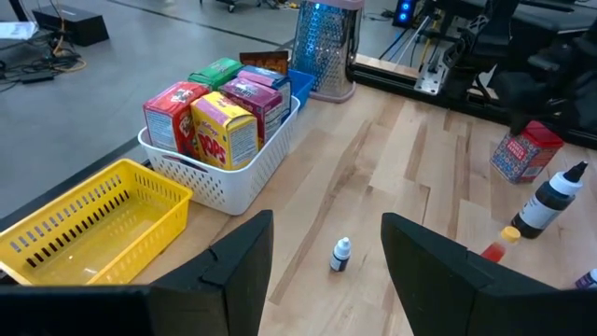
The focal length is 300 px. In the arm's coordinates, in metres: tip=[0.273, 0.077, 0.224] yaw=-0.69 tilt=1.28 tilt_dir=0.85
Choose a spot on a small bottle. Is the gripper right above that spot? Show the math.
Small bottle: pixel (552, 199)
Spot straight below the gripper: below the picture
Gap right in the picture: about 0.307 m
Gap up in the picture: about 0.190 m
Picture right, in the arm's axes = (cos(yaw), sin(yaw)) = (cos(-0.69), sin(-0.69)) = (0.771, -0.637)
Picture up, in the arm's axes = (-sin(yaw), cos(yaw)) = (0.637, 0.771)
Move = gap right * picture right + gap up * picture up = 0.307 * (0.771, -0.637) + 0.190 * (0.637, 0.771) = (0.358, -0.049) m
Target = tip + move = (0.273, 0.077) + (0.358, -0.049) = (0.631, 0.028) m
Length of the move = sqrt(0.358^2 + (-0.049)^2) = 0.361 m
Lined up (within 0.02 m)? 0.361 >= 0.02, so no
